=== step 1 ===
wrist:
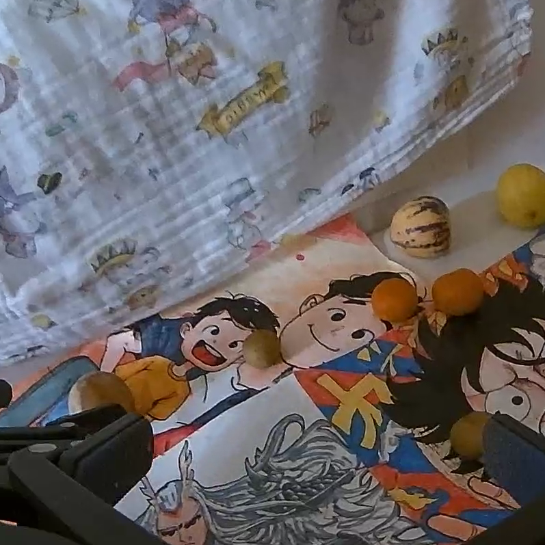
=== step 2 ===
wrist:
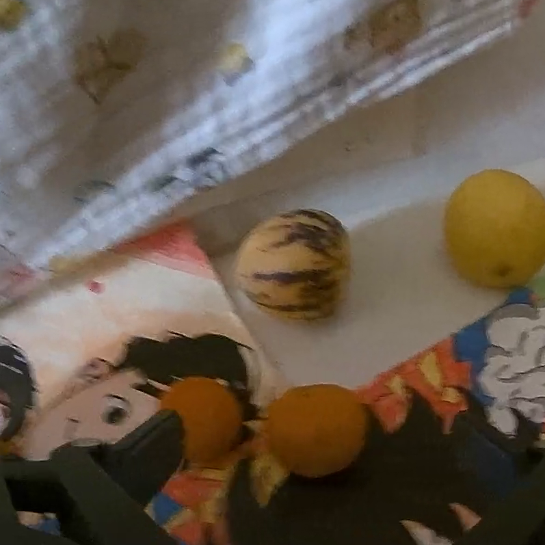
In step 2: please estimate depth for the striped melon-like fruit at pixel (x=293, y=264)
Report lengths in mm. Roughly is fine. Looks like 218 mm.
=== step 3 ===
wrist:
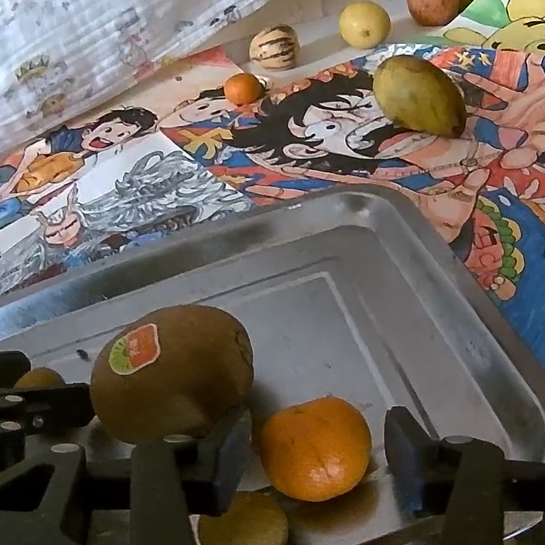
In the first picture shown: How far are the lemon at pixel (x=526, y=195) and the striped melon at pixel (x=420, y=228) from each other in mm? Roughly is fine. approx 102 mm
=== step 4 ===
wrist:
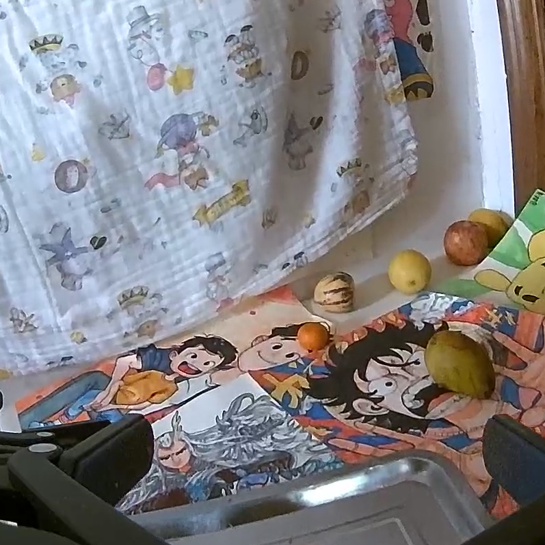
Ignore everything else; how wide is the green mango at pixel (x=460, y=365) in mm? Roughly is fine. I'd put it at 69 mm.
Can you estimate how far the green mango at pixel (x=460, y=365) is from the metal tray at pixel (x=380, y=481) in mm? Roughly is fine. 134 mm
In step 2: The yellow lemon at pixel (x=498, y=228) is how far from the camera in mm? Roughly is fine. About 226 mm from the camera.
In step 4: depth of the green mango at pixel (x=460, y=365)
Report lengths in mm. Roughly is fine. It's about 443 mm away.
